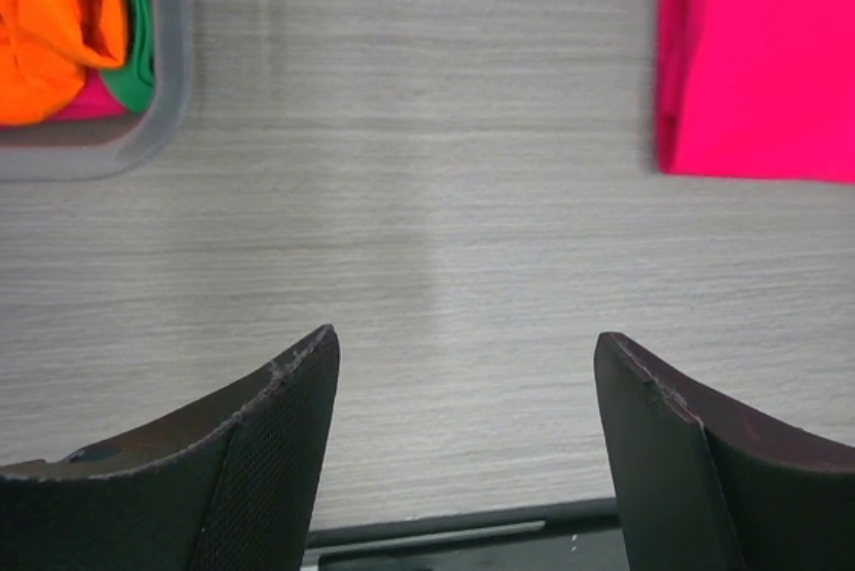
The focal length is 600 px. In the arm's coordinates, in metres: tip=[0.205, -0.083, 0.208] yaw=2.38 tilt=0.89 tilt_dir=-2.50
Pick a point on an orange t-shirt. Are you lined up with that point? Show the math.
Orange t-shirt: pixel (63, 23)
Where the gripper would land if lowered straight down: (406, 300)
Gap right in the image ≈ -0.142 m
Gap up in the image ≈ 0.114 m
Image right, in the arm's axes = (cos(yaw), sin(yaw)) = (cos(2.38), sin(2.38)) = (-0.724, 0.690)
Image up, in the arm's axes = (-sin(yaw), cos(yaw)) = (-0.690, -0.724)
Move = gap right * image right + gap up * image up = -0.142 * (-0.724, 0.690) + 0.114 * (-0.690, -0.724) = (0.024, -0.181) m
New position = tip + move = (0.205, -0.083) + (0.024, -0.181) = (0.229, -0.264) m
Distance to move = sqrt(0.024^2 + (-0.181)^2) = 0.183 m
Lined up (within 0.02 m)? 0.183 >= 0.02, so no
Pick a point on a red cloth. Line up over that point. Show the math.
Red cloth: pixel (813, 57)
Where the gripper would land if lowered straight down: (406, 300)
Gap right in the image ≈ 0.244 m
Gap up in the image ≈ 0.148 m
Image right, in the arm's axes = (cos(yaw), sin(yaw)) = (cos(2.38), sin(2.38)) = (-0.724, 0.690)
Image up, in the arm's axes = (-sin(yaw), cos(yaw)) = (-0.690, -0.724)
Move = gap right * image right + gap up * image up = 0.244 * (-0.724, 0.690) + 0.148 * (-0.690, -0.724) = (-0.279, 0.061) m
New position = tip + move = (0.205, -0.083) + (-0.279, 0.061) = (-0.074, -0.022) m
Distance to move = sqrt((-0.279)^2 + 0.061^2) = 0.286 m
Lined up before the move (within 0.02 m)? 0.286 >= 0.02, so no
